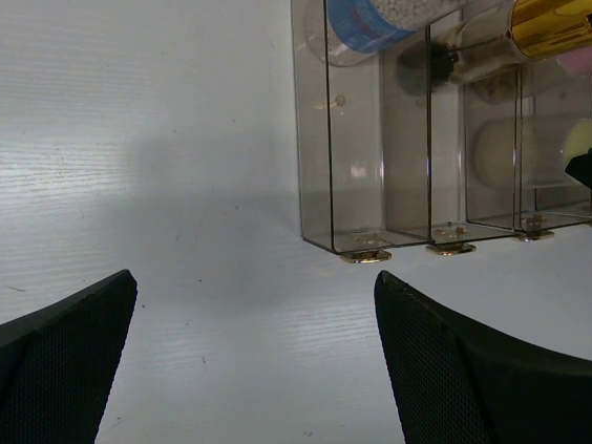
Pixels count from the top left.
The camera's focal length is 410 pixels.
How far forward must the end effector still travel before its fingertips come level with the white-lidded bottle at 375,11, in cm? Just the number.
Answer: 16.6
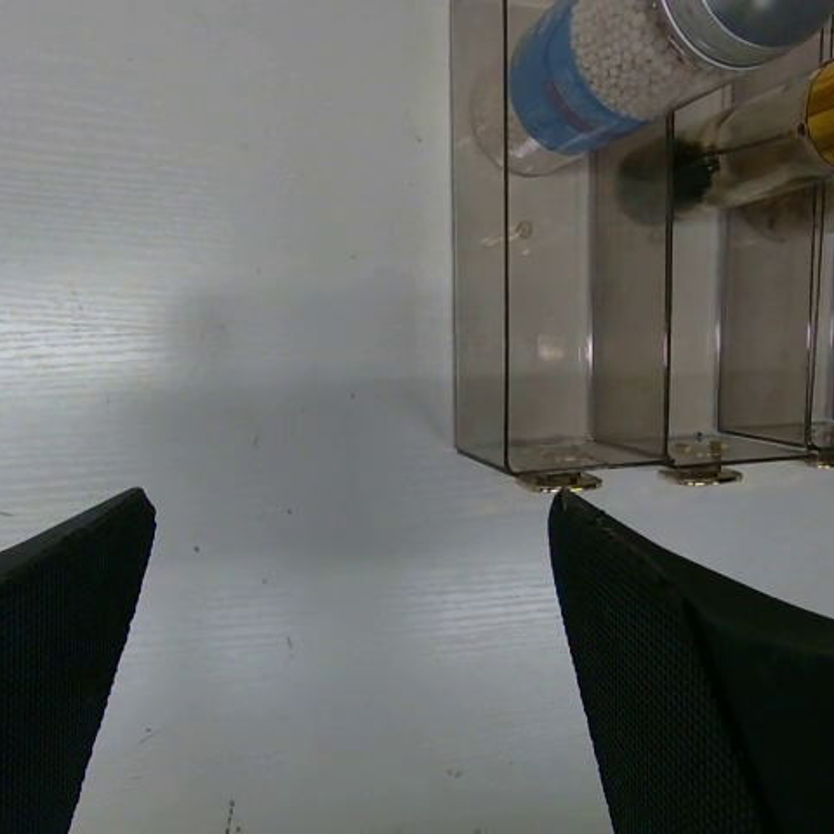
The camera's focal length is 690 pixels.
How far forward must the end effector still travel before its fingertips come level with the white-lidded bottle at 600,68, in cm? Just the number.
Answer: 16.1
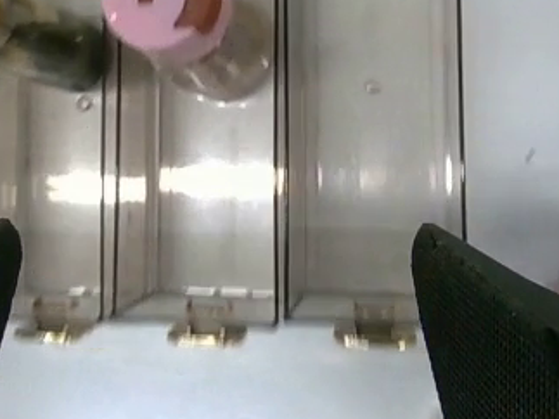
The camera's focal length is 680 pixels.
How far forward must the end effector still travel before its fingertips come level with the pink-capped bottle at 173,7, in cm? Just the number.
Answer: 12.9
